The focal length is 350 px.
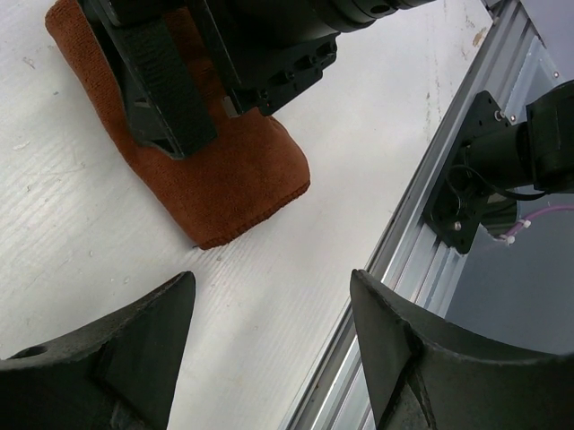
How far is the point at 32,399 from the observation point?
0.054m

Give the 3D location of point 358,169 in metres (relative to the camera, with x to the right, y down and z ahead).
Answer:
(0.058, -0.043, 0.312)

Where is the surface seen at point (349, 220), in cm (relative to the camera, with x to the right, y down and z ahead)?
(4.8, 0.2, 30.1)

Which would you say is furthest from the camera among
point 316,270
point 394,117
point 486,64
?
point 486,64

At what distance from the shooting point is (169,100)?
0.446 feet

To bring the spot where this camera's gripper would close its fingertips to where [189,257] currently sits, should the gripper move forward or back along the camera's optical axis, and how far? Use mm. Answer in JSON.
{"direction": "forward", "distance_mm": 80}

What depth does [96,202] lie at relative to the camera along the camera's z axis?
20.4 cm

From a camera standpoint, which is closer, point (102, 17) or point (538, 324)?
point (102, 17)

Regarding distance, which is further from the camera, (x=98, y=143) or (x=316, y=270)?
(x=316, y=270)

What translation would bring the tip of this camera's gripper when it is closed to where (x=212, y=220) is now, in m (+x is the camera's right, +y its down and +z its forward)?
(-0.040, -0.023, 0.060)

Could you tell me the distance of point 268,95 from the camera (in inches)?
5.93

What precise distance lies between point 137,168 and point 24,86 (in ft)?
0.242

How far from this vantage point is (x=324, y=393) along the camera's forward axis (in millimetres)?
267

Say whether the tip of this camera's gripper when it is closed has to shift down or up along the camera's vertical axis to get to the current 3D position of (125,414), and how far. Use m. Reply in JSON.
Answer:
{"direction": "down", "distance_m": 0.023}

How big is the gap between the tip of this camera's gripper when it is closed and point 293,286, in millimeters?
121

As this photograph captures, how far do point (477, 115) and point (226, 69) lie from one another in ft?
1.188

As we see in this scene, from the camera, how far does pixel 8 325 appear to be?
178mm

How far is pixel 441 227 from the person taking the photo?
34.4cm

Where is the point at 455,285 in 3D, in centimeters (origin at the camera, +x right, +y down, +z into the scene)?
(16.6, 6.9, 35.5)

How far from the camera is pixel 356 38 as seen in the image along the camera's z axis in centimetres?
33.0

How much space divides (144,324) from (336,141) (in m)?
0.242

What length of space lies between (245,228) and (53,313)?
0.374ft

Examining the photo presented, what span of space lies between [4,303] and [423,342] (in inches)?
8.08

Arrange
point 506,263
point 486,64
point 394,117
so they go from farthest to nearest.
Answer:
point 486,64, point 506,263, point 394,117

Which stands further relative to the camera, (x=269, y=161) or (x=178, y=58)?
(x=269, y=161)

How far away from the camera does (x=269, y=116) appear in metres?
0.218

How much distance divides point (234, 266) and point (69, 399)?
0.181m
